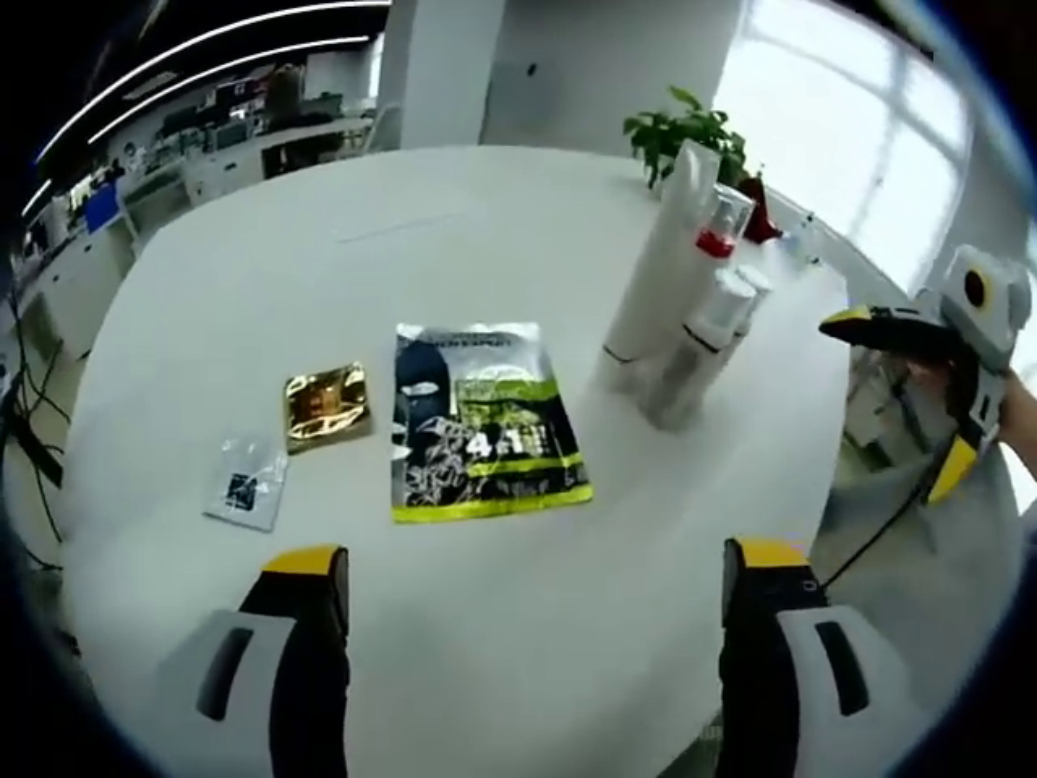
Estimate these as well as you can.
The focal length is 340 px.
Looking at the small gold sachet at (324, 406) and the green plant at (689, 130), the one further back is the green plant.
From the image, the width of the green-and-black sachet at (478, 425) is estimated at 0.119 metres.
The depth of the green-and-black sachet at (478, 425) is 0.221 metres.
